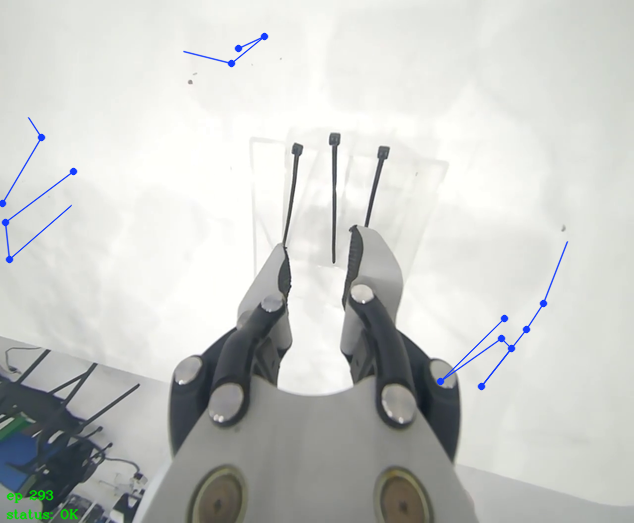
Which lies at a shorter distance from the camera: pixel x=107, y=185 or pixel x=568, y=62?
Weighing pixel x=107, y=185 against pixel x=568, y=62 for camera distance, the nearer is pixel x=568, y=62.
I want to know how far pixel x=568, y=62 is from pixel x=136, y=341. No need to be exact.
The distance separating pixel x=568, y=62 and pixel x=136, y=341 is roughly 46 cm.
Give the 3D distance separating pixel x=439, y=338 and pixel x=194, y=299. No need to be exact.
Going straight from pixel x=439, y=338 to pixel x=194, y=299 covers 24 cm.
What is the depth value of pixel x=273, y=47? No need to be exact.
The camera is separated from pixel x=273, y=47 by 12 cm.
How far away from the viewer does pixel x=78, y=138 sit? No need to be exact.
In this image, the depth of pixel x=78, y=138 is roughly 17 cm.
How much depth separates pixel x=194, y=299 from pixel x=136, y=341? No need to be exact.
Along the optical axis, pixel x=136, y=341 is offset behind pixel x=194, y=299 by 6 cm.
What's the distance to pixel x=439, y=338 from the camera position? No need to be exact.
The distance from the camera to pixel x=439, y=338 comes out to 18 cm.
